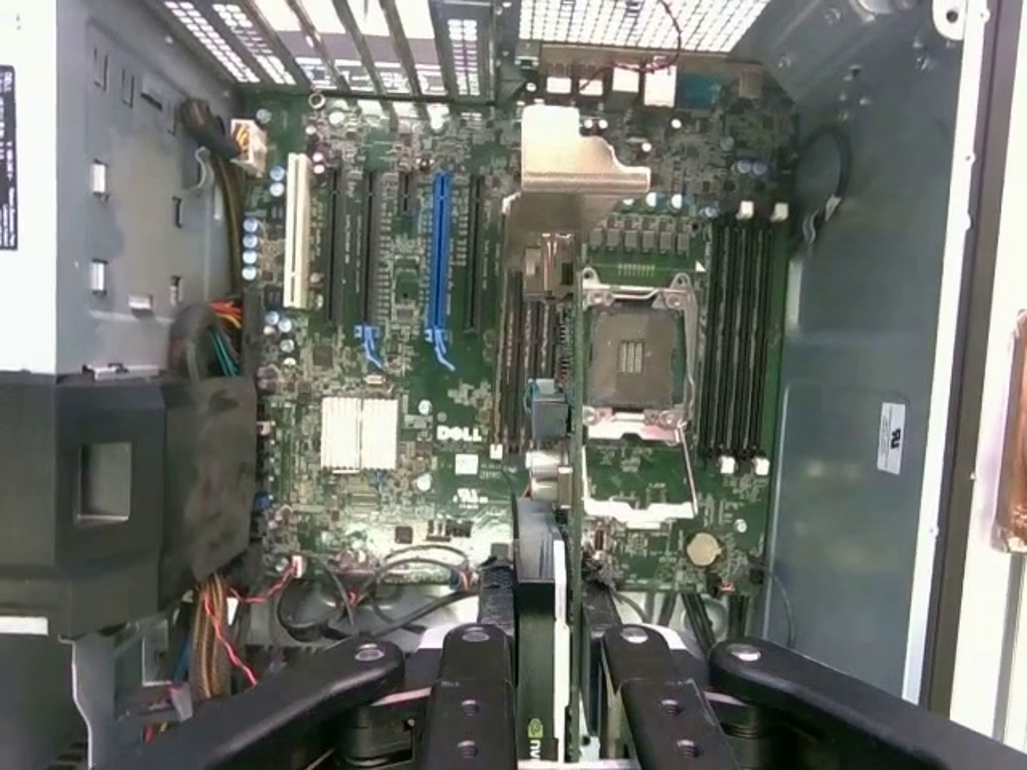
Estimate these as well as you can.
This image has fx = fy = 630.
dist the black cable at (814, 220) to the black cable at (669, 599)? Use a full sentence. The 3D distance between the black cable at (814, 220) and the black cable at (669, 599) comes to 241 mm.
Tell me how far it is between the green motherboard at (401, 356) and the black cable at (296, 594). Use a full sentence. The 3D distance between the green motherboard at (401, 356) and the black cable at (296, 594) comes to 158 mm.
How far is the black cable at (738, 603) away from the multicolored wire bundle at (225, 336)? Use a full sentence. Between the black cable at (738, 603) and the multicolored wire bundle at (225, 336), the distance is 346 mm.
